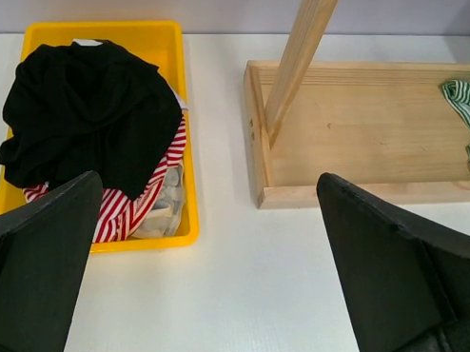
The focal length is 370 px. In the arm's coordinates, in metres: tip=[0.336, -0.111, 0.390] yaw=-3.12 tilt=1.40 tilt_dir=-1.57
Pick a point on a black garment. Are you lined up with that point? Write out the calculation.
Black garment: at (86, 109)
Spot straight below the gripper: (184, 295)
Offset right in the image ~ -0.117 m
Offset up in the image ~ 0.157 m
Image right, in the arm's axes = (cos(yaw), sin(yaw)) = (cos(-3.12), sin(-3.12)) = (-1.000, -0.022)
Image up, in the arm's axes = (-sin(yaw), cos(yaw)) = (0.022, -1.000)
Move = offset right * image right + offset up * image up = -0.117 * (-1.000, -0.022) + 0.157 * (0.022, -1.000) = (0.120, -0.154) m
Target = tip + move = (0.336, -0.111) + (0.120, -0.154) = (0.456, -0.265) m
Distance to move = sqrt(0.120**2 + (-0.154)**2) = 0.195 m
Lined up (within 0.02 m)? 0.195 >= 0.02, so no
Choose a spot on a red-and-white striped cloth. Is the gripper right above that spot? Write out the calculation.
Red-and-white striped cloth: at (122, 214)
Spot straight below the gripper: (184, 295)
Offset right in the image ~ -0.082 m
Offset up in the image ~ 0.082 m
Image right, in the arm's axes = (cos(yaw), sin(yaw)) = (cos(-3.12), sin(-3.12)) = (-1.000, -0.022)
Image up, in the arm's axes = (-sin(yaw), cos(yaw)) = (0.022, -1.000)
Move = offset right * image right + offset up * image up = -0.082 * (-1.000, -0.022) + 0.082 * (0.022, -1.000) = (0.084, -0.080) m
Target = tip + move = (0.336, -0.111) + (0.084, -0.080) = (0.420, -0.191) m
Distance to move = sqrt(0.084**2 + (-0.080)**2) = 0.116 m
Lined up (within 0.02 m)? 0.116 >= 0.02, so no
